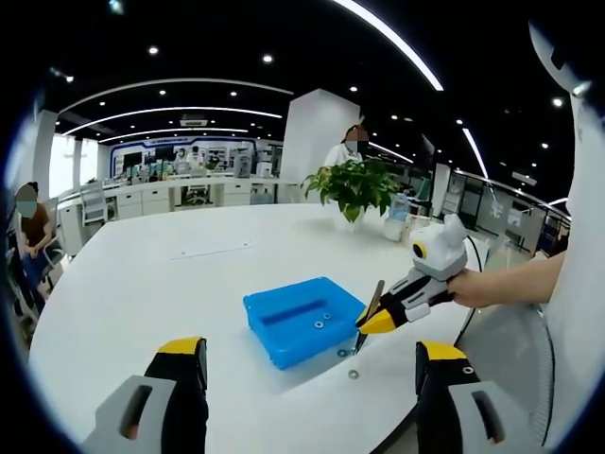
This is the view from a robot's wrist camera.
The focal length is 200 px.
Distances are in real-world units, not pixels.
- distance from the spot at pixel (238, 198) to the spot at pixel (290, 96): 245 cm
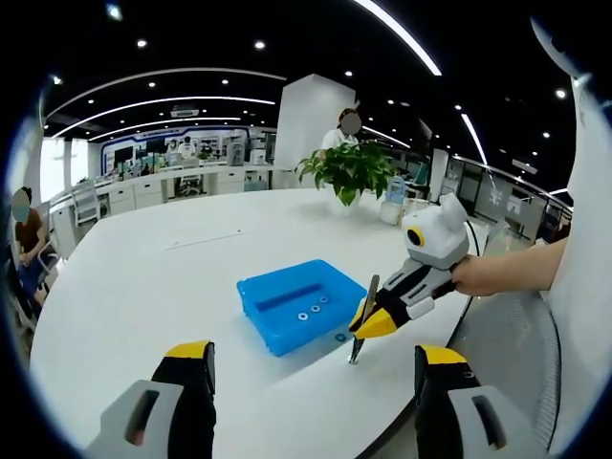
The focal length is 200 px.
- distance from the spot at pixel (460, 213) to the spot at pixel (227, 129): 606 cm
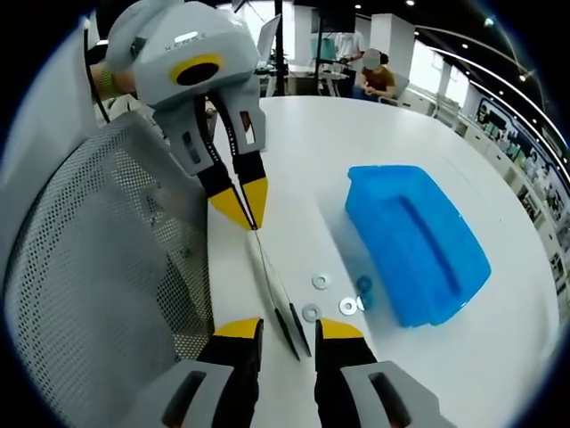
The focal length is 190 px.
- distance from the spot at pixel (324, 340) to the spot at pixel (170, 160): 24 cm
